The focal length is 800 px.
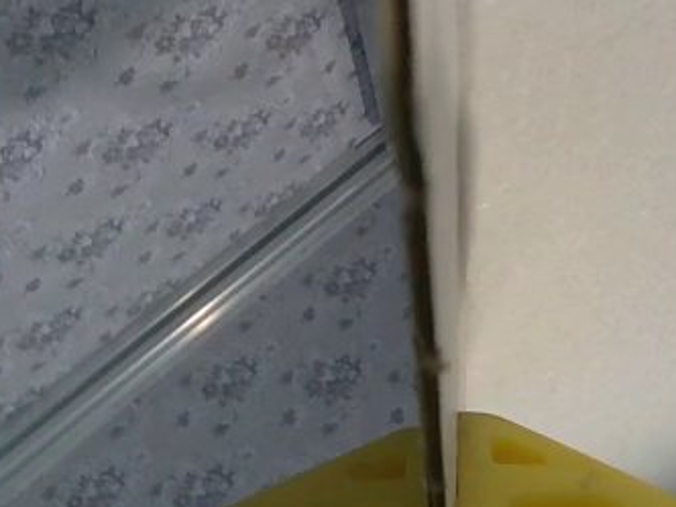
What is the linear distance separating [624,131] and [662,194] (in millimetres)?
15

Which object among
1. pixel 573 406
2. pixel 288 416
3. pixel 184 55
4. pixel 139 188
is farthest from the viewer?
pixel 288 416

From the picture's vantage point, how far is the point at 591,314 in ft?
0.41

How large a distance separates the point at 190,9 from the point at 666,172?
41.7 cm

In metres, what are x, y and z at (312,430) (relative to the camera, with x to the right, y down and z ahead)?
(-0.018, 0.140, 0.661)

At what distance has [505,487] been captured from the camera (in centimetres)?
7.5

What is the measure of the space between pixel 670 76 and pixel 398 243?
2.020 feet

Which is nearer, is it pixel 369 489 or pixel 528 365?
pixel 369 489

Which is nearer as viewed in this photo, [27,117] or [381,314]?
[27,117]

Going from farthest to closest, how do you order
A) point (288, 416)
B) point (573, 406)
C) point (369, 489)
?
point (288, 416) > point (573, 406) > point (369, 489)

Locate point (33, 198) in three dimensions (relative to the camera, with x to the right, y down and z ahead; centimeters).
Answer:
(-18.6, -3.5, 51.4)

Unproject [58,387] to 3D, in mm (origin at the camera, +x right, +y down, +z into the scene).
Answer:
(-221, 105, 681)

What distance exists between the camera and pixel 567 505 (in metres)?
0.07

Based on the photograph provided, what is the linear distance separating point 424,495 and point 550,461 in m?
0.01

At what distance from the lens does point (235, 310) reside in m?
0.71

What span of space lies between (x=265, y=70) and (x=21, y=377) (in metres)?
0.30

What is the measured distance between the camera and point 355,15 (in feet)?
1.86

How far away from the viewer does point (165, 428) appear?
2.246 feet

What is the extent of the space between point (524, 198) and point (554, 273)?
0.055 ft

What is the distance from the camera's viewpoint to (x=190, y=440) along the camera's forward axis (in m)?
0.68

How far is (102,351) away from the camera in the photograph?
68.5 cm

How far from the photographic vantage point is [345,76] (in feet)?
2.06

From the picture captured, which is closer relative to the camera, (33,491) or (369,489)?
(369,489)
